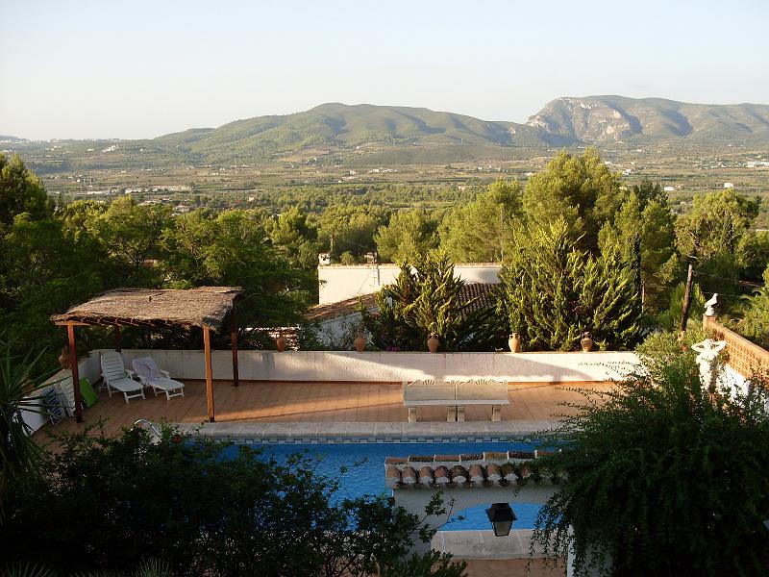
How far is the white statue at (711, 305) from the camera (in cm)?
1016.8
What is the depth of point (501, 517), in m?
5.277
